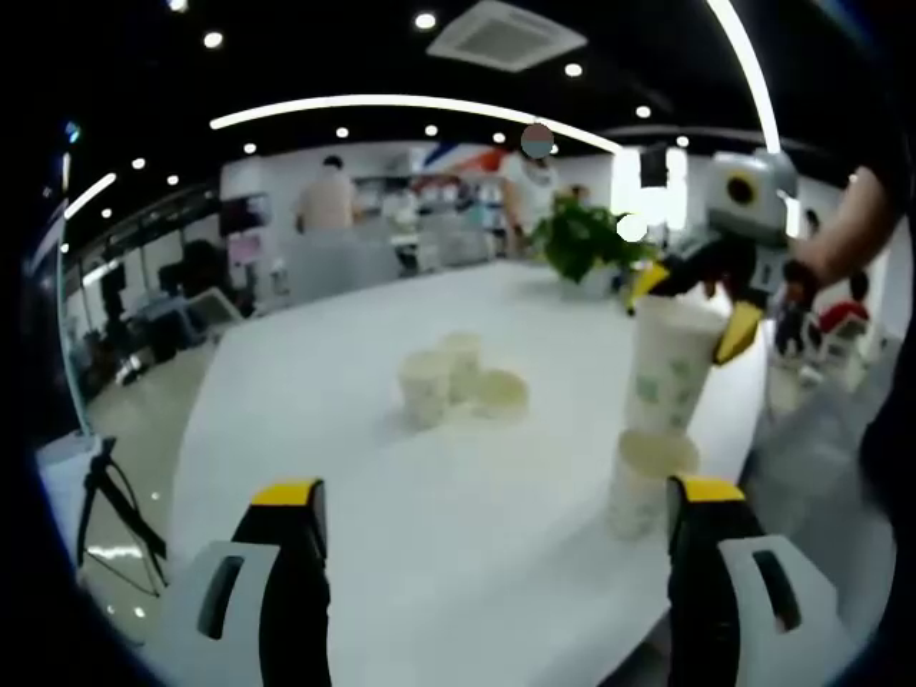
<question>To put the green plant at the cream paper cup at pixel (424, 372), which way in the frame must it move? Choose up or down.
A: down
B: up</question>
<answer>A: down</answer>
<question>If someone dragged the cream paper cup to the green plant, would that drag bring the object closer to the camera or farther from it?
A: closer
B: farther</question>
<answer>B: farther</answer>
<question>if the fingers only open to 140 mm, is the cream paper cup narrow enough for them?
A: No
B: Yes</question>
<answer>B: Yes</answer>
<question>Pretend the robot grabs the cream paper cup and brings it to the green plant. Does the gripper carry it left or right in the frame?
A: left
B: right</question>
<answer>B: right</answer>
